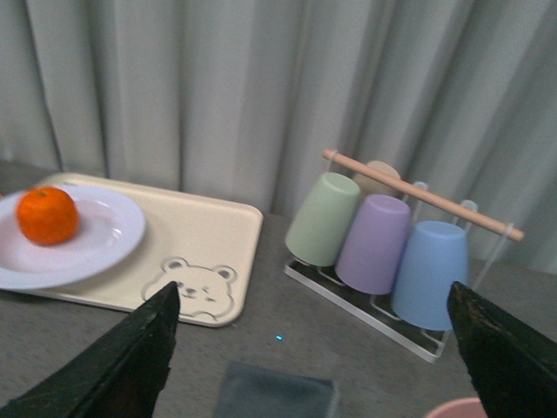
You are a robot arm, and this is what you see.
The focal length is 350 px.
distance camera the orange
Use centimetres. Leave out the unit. 44.4
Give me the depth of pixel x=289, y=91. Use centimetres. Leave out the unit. 55.7
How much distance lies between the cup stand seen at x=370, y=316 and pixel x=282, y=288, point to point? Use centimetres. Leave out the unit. 12.3
